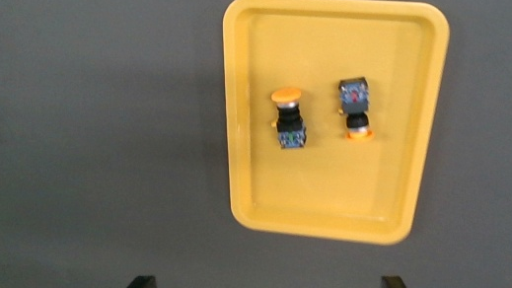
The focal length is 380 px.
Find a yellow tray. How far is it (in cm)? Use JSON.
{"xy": [325, 197], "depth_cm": 57.8}
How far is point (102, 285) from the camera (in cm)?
73.6
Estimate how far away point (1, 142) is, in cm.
63.0
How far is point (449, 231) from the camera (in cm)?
57.2
